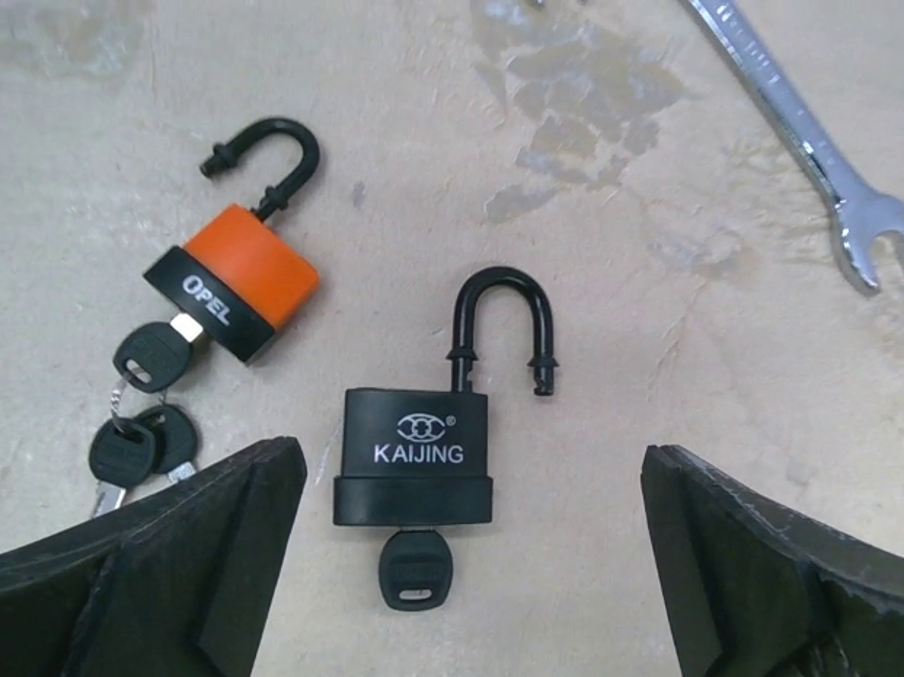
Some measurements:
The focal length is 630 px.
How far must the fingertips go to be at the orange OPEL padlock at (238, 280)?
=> 12.0 centimetres
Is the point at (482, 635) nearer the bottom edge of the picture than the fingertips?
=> yes
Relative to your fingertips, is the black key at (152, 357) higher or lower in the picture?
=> higher
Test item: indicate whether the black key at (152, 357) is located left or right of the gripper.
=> left
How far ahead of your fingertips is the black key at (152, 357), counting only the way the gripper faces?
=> 6.1 centimetres
